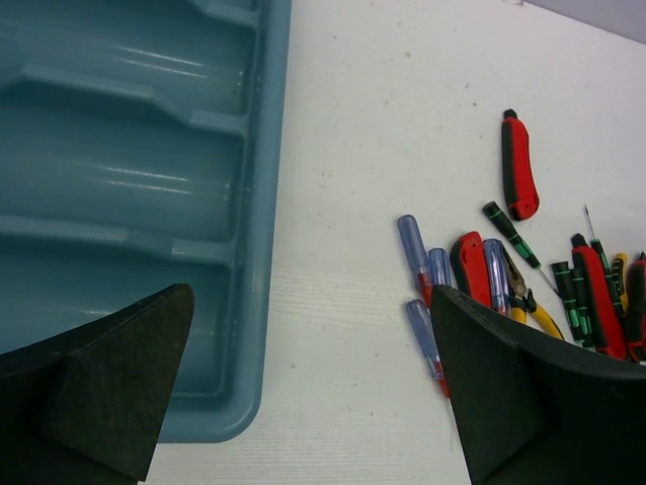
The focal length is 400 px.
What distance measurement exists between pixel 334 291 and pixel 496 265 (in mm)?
187

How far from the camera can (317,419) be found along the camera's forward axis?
36.1 cm

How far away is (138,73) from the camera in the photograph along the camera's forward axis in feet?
1.25

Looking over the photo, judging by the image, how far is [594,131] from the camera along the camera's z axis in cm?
56.3

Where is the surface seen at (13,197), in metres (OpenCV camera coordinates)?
(-0.259, -0.037, 0.329)

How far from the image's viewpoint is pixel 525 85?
54.6 centimetres

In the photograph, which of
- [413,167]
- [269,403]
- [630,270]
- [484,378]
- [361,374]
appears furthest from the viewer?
[630,270]

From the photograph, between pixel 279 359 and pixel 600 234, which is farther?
pixel 600 234

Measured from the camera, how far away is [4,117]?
1.066 feet

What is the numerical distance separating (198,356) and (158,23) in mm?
313

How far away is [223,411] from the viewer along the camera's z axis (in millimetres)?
259

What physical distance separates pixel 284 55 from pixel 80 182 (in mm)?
210

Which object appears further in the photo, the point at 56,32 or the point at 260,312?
the point at 56,32

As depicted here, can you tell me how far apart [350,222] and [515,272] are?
203 millimetres

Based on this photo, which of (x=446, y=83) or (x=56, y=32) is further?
(x=446, y=83)

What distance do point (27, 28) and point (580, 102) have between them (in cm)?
67.7

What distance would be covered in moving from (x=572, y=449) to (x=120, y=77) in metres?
0.43

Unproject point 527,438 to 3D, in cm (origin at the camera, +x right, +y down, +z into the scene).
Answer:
(4.1, 3.9, 7.8)

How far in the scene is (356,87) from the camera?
466 mm

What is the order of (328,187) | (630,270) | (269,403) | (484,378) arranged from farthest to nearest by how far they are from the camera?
(630,270) > (328,187) > (269,403) > (484,378)

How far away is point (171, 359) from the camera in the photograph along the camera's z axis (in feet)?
0.43

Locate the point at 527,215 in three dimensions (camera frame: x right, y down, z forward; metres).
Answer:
(0.242, -0.032, 0.465)

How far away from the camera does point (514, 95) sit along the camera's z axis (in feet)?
1.76
